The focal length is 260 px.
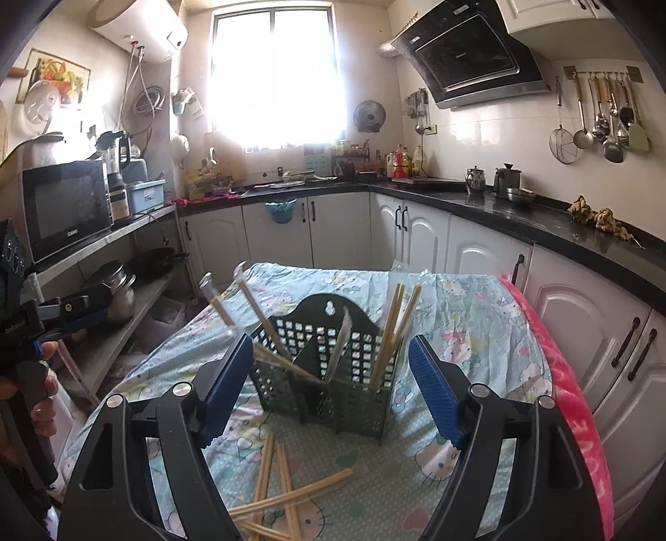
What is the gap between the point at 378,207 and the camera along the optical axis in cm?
153.6

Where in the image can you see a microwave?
[67, 208]

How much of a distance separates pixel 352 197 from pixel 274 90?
4.022ft

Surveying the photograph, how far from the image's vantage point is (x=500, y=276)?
658 millimetres

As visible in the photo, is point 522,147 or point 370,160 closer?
point 522,147

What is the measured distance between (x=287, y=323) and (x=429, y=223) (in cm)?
88.7

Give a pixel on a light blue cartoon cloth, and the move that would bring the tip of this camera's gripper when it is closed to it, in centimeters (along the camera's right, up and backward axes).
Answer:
[409,478], offset (8.6, -19.2, -7.5)

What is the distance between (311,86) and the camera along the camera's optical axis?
1.766m

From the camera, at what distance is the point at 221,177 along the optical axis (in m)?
1.734

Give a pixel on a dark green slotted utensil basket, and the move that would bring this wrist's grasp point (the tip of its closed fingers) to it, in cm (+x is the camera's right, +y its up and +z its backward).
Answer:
(329, 375), offset (-0.3, -6.8, -11.9)

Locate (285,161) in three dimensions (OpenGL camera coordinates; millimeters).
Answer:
(-372, 911, -1922)

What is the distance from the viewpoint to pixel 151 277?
117.9 cm

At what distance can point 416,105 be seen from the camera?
1669 millimetres

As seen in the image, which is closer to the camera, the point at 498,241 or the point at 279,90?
the point at 498,241

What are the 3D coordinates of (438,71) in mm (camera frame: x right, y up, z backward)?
(651, 1228, -1093)

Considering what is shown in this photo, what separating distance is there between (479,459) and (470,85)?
159.8cm

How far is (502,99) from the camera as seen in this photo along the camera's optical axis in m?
0.887

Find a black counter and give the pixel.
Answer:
(520,217)

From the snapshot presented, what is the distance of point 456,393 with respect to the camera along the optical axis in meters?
0.074

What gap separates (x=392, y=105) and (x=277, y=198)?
1.404m

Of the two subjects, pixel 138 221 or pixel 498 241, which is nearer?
pixel 498 241
